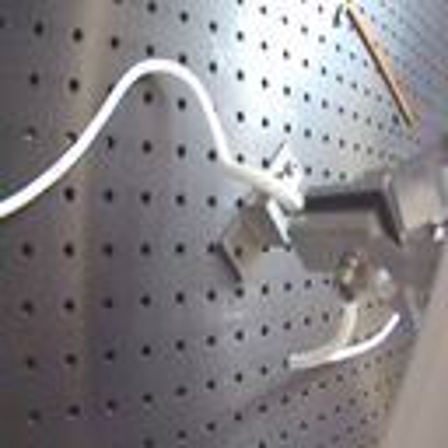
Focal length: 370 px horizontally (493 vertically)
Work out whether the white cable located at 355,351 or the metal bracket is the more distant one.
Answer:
white cable
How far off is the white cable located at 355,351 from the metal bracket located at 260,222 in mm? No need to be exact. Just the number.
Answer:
165
